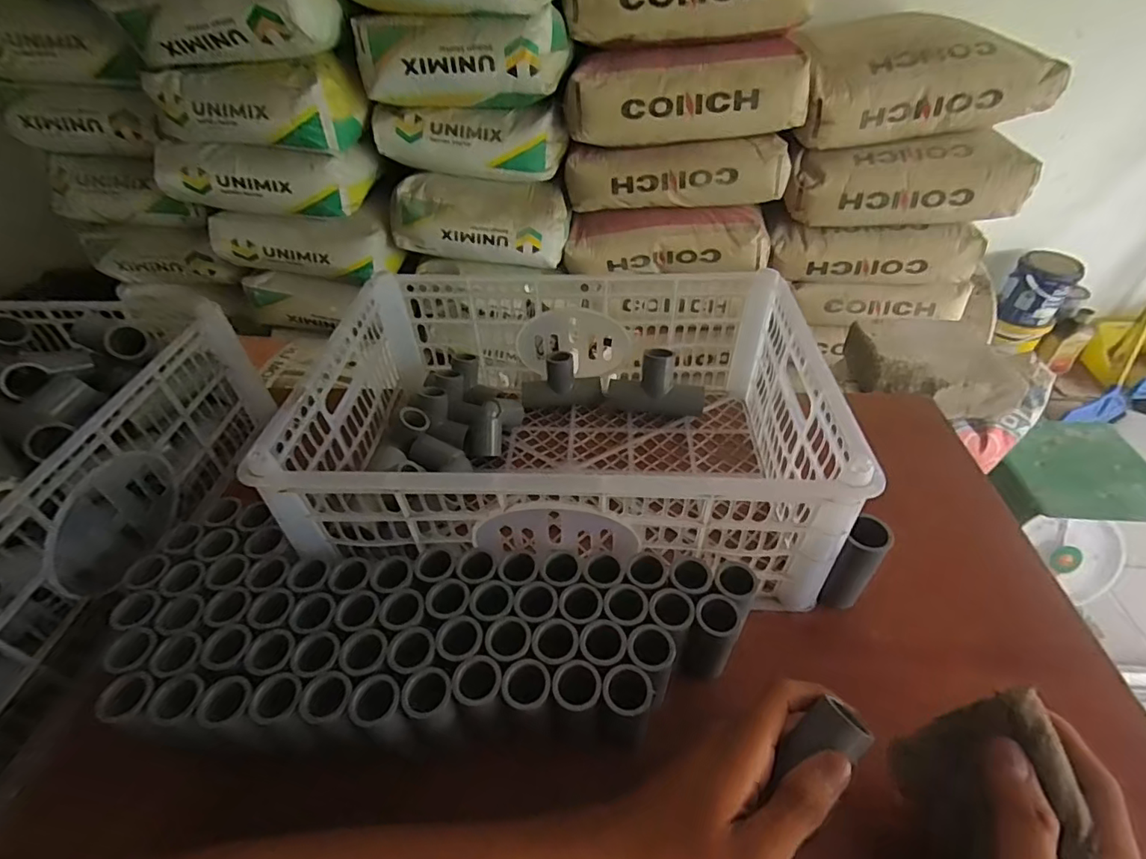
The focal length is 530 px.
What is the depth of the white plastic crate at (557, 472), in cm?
46.8
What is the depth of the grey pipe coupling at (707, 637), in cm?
35.6
